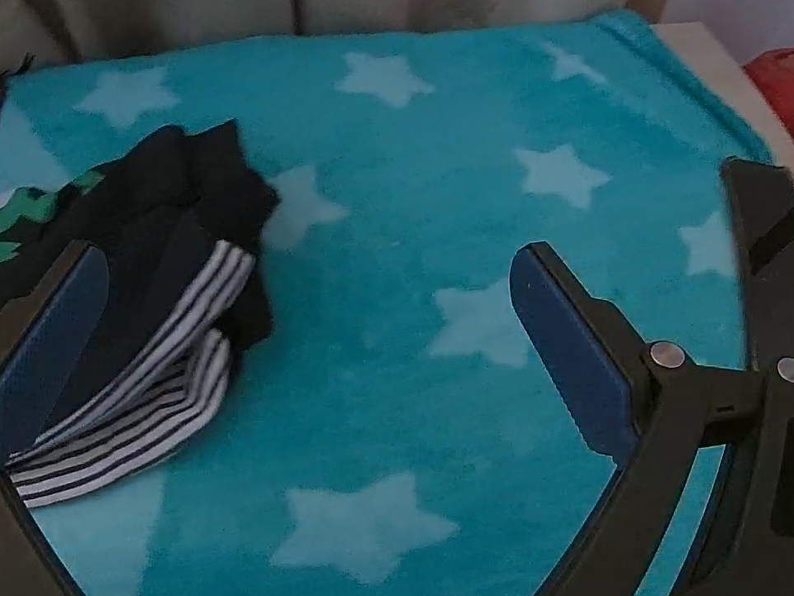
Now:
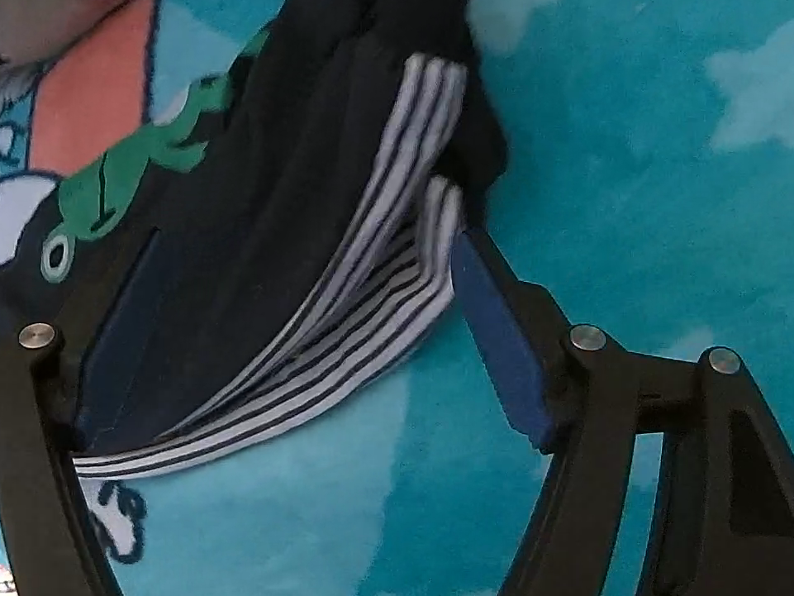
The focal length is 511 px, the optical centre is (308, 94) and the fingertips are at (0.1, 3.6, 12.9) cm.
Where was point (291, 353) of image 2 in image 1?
[68, 438]
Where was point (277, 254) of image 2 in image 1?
[85, 352]
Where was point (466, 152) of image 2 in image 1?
[241, 317]
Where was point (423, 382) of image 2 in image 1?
[177, 481]
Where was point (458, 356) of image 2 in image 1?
[208, 465]
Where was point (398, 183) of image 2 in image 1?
[189, 326]
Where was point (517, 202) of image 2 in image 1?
[269, 361]
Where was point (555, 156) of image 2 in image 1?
[305, 335]
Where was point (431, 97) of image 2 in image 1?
[228, 273]
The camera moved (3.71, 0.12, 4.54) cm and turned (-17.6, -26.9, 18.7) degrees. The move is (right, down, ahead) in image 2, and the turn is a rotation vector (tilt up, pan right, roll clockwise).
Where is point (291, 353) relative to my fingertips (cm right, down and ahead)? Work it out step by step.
Same point in image 1: (68, 438)
Lens distortion: too large to triangulate
Estimated depth ~ 14.8 cm
Right of the camera ~ -0.6 cm
Down from the camera ~ 8.2 cm
From the fingertips = (right, down, depth) - fingertips = (-0.6, 8.2, 14.8) - (0.1, 3.6, 12.9) = (-0.7, 4.6, 1.9) cm
Between the fingers? no
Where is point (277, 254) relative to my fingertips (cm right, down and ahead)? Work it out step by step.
Same point in image 1: (85, 352)
Lens distortion: too large to triangulate
Estimated depth ~ 14.3 cm
Right of the camera = (x - centre x) * depth / focal length = (277 - 308) * 14.3 / 511 = -0.9 cm
Down from the camera = (y - centre y) * depth / focal length = (254 - 94) * 14.3 / 511 = 4.5 cm
From the fingertips = (right, down, depth) - fingertips = (-0.9, 4.5, 14.3) - (0.1, 3.6, 12.9) = (-1.0, 0.9, 1.4) cm
Between the fingers? maybe
